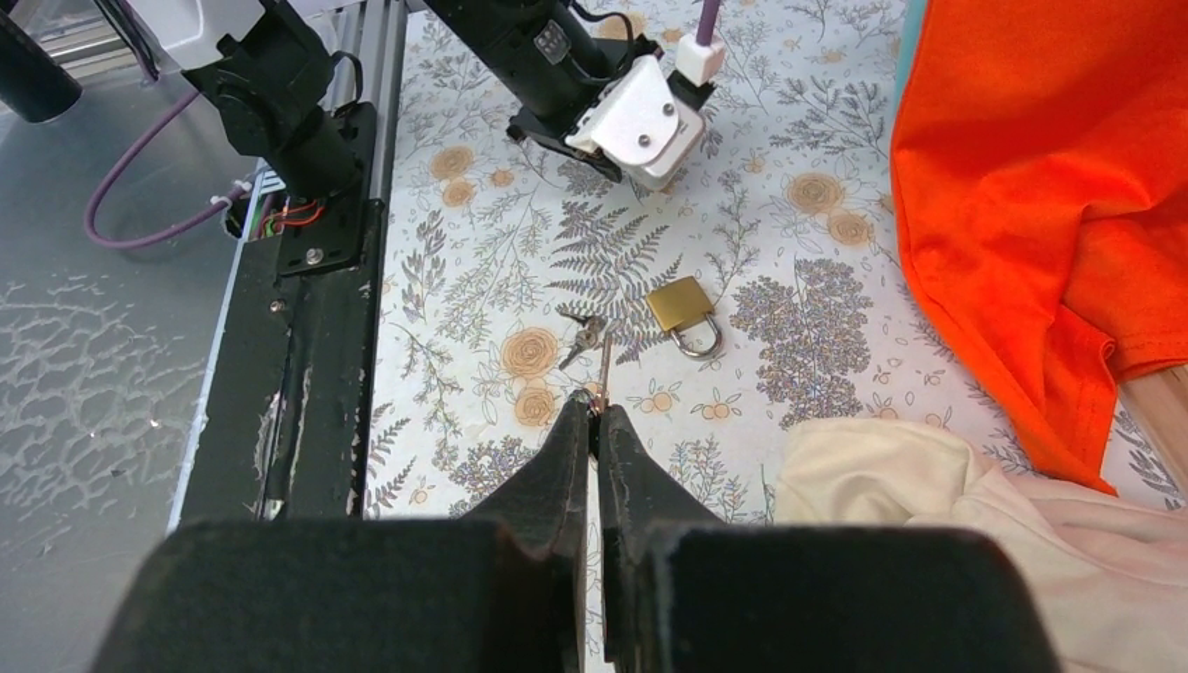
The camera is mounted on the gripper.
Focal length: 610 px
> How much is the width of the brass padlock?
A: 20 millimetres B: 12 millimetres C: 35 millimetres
C: 35 millimetres
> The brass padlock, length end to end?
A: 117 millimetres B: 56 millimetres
B: 56 millimetres
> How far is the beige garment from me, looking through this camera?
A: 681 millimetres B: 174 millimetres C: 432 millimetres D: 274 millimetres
D: 274 millimetres
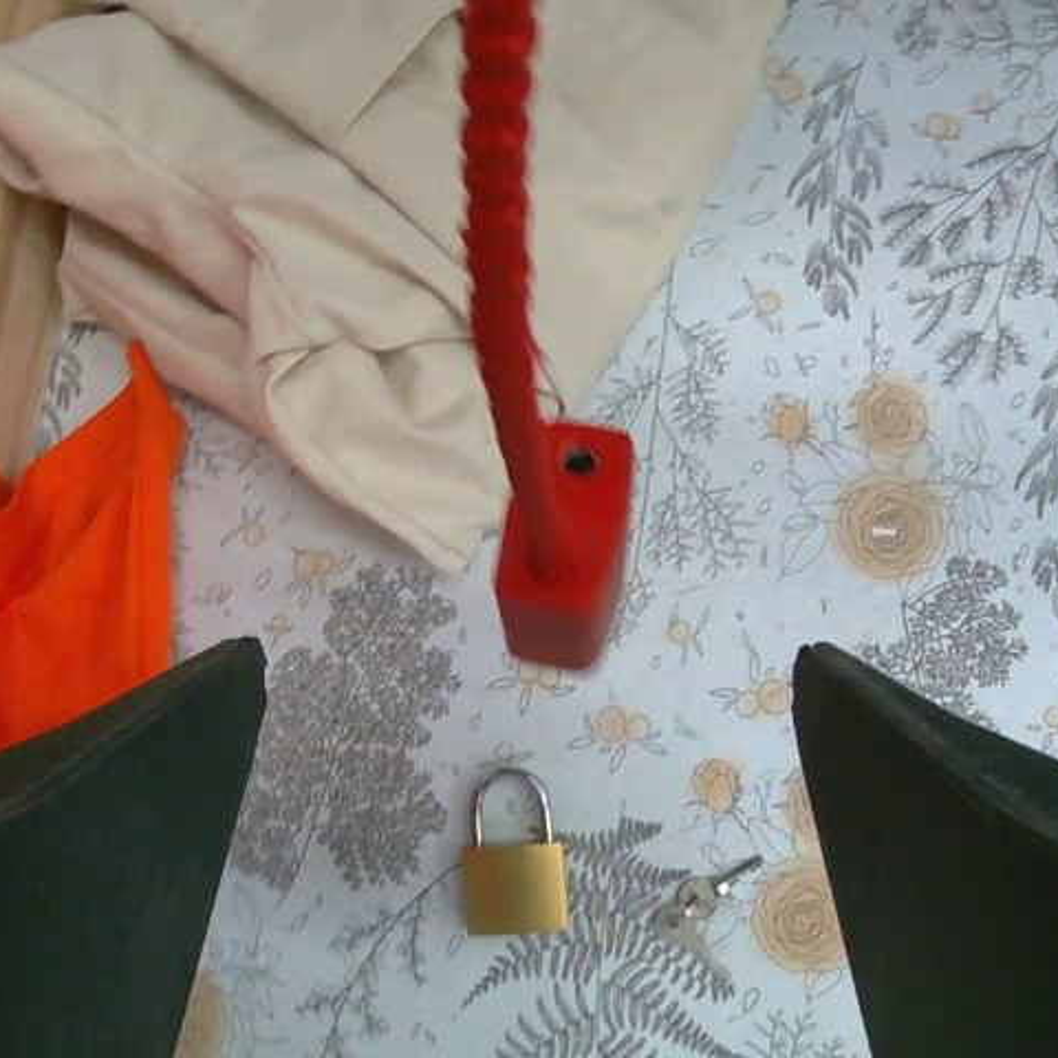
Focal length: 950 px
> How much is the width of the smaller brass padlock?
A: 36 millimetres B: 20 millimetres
A: 36 millimetres
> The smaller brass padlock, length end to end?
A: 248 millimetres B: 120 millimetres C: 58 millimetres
C: 58 millimetres
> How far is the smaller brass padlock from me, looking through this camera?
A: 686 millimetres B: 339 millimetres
B: 339 millimetres
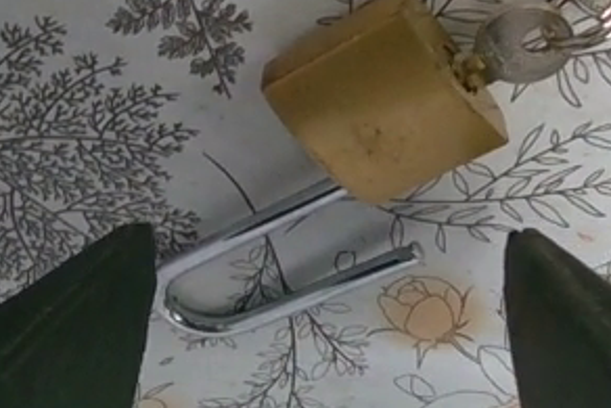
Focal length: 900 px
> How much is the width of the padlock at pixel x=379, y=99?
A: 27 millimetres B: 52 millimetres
A: 27 millimetres
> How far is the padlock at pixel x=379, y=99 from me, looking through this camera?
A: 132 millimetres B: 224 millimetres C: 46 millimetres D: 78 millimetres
A: 132 millimetres
